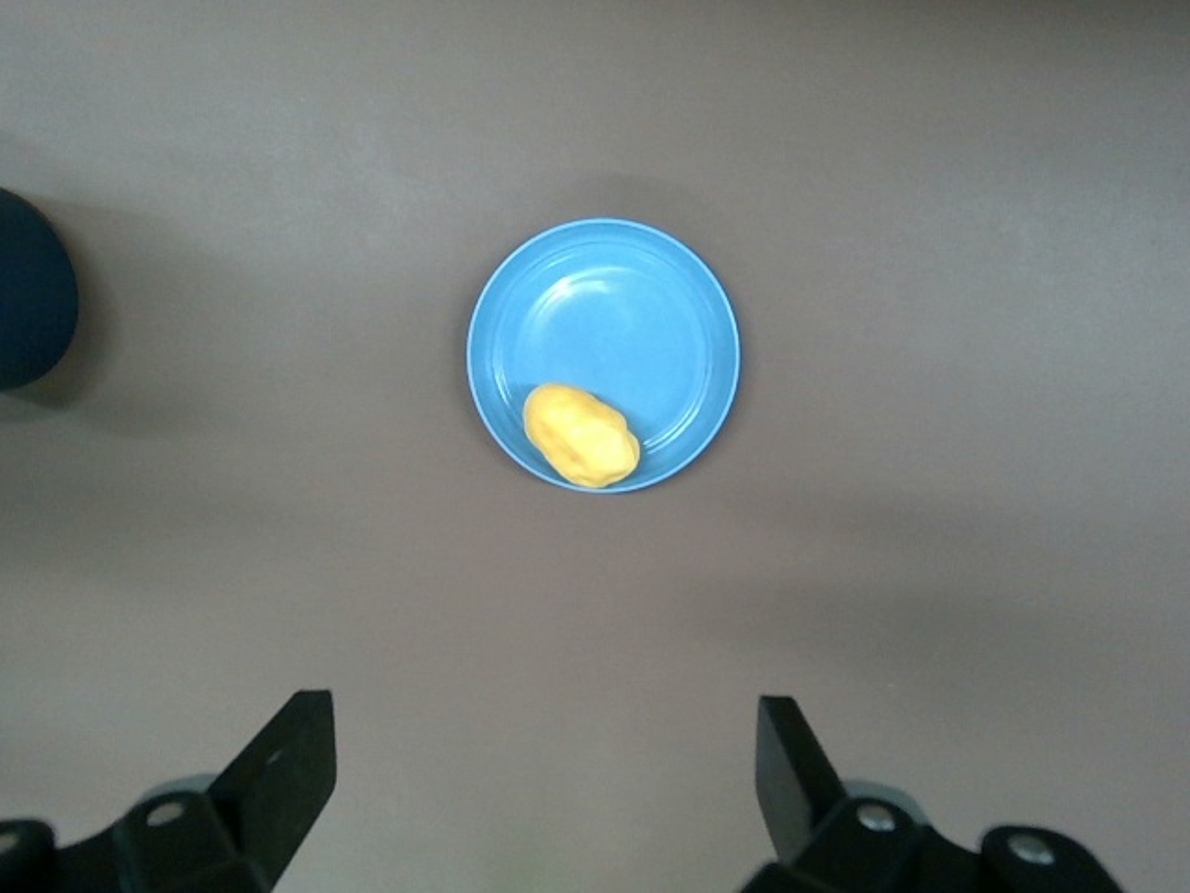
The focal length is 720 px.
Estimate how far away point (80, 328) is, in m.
0.569
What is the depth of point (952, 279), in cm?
52.5
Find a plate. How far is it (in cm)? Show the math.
Pixel: (605, 307)
Edges: (467, 356), (739, 356)
Size in the image = 739 - 467 = 272 px
Physical size ~ 20.0 cm
Depth = focal length * physical size / size in the image = 720 * 20.0 / 272 = 52.9 cm
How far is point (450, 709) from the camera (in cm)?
60.6
